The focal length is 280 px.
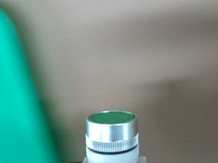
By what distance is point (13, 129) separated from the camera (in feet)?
0.94

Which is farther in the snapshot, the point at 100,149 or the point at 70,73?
the point at 70,73

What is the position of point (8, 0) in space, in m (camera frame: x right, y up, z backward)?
(-0.086, 0.071, -0.244)

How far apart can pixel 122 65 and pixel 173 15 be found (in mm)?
61

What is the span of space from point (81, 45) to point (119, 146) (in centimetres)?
13.2

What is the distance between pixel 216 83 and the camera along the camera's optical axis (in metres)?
0.23

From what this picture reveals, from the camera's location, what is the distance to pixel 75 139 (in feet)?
0.91

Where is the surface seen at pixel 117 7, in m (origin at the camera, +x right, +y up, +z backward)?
(0.007, 0.062, -0.228)

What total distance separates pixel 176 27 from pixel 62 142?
0.16 metres

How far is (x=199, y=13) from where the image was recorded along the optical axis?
21.6 centimetres

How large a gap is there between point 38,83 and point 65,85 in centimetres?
2.6

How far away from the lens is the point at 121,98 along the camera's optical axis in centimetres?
25.5

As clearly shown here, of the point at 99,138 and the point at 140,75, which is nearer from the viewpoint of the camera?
the point at 99,138

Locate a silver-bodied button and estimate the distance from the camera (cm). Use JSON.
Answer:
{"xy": [111, 146], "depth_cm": 13.2}

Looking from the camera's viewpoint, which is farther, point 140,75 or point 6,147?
point 6,147

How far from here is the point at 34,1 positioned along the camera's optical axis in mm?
239

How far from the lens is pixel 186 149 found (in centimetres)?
26.0

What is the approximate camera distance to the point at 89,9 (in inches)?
9.16
